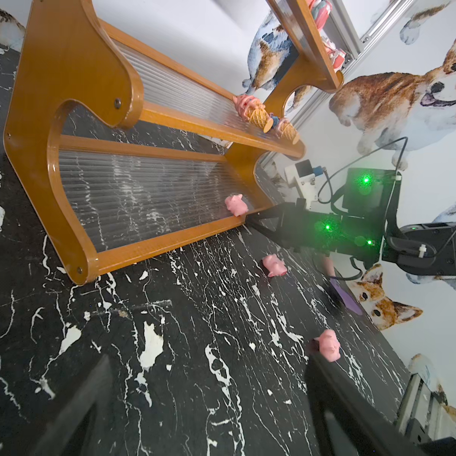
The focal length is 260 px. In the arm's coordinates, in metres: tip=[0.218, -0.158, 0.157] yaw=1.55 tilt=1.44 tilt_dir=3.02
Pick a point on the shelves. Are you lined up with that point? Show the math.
Shelves: at (74, 78)
Going straight down, the gripper lands: below the image
Gap right in the image ≈ -0.121 m
Gap up in the image ≈ 0.169 m
Image right, in the arm's axes = (cos(yaw), sin(yaw)) = (cos(1.55), sin(1.55)) = (0.021, 1.000)
Image up, in the arm's axes = (-sin(yaw), cos(yaw)) = (-1.000, 0.021)
Move = gap right × image right + gap up × image up = -0.121 × (0.021, 1.000) + 0.169 × (-1.000, 0.021) = (-0.172, -0.117) m
Target = tip + move = (0.218, -0.158) + (-0.172, -0.117) = (0.046, -0.275) m
Length of the move = √((-0.172)² + (-0.117)²) = 0.208 m
Lined up (within 0.02 m)? 0.208 ≥ 0.02, so no
